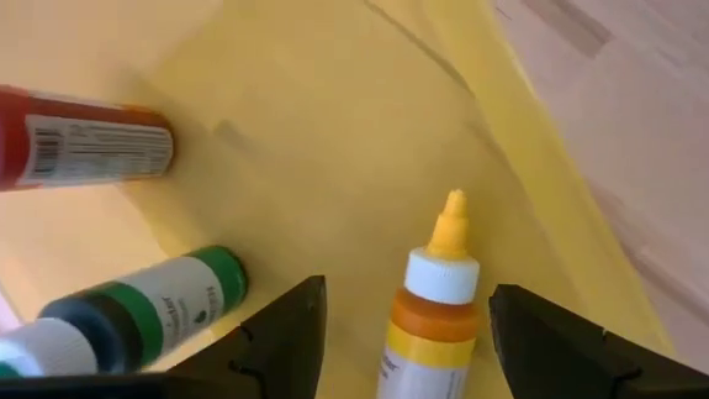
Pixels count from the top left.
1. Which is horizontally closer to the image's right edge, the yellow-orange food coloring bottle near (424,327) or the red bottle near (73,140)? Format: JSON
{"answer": "the yellow-orange food coloring bottle"}
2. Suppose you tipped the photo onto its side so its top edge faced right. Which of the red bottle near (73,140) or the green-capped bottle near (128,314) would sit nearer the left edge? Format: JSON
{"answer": "the green-capped bottle"}
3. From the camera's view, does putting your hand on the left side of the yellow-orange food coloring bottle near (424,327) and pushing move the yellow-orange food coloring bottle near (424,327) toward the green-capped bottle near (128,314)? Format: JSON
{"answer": "no"}
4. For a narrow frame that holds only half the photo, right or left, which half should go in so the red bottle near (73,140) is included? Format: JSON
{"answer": "left"}
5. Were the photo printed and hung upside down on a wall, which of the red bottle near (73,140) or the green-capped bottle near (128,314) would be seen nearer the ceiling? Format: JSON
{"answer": "the green-capped bottle"}
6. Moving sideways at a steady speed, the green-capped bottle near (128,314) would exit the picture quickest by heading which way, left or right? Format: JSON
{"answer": "left"}
